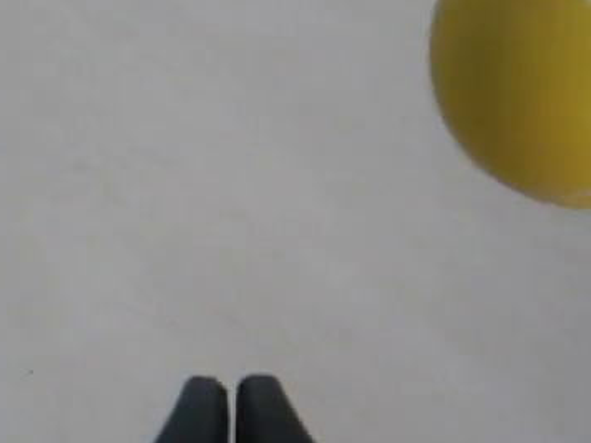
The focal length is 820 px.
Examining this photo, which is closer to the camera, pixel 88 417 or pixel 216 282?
pixel 88 417

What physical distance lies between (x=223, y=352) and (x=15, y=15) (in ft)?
0.993

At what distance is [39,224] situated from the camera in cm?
32.9

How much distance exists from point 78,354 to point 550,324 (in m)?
0.166

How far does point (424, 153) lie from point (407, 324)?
0.377 ft

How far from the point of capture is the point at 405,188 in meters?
0.363

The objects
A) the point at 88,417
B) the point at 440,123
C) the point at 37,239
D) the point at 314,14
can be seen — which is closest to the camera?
the point at 88,417

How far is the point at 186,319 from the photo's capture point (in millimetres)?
292

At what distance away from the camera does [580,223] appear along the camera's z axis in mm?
348

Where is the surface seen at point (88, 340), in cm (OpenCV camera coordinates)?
(-7.2, 4.1, 28.0)

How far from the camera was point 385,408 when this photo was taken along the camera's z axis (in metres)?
0.264

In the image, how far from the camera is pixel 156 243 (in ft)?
1.062

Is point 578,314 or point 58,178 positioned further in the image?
point 58,178

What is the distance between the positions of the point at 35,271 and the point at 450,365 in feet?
0.512

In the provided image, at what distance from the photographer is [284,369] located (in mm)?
275

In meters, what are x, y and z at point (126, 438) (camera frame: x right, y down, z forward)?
(-0.052, 0.067, 0.250)

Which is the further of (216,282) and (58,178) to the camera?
(58,178)

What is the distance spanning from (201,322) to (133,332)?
2.4cm

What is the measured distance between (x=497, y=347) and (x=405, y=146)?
12.9 cm

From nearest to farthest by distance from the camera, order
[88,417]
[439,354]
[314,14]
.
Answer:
[88,417], [439,354], [314,14]

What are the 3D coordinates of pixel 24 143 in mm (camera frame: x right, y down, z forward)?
(-127, -36, 375)

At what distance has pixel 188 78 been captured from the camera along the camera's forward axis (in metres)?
0.433

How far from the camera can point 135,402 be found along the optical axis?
26.1cm
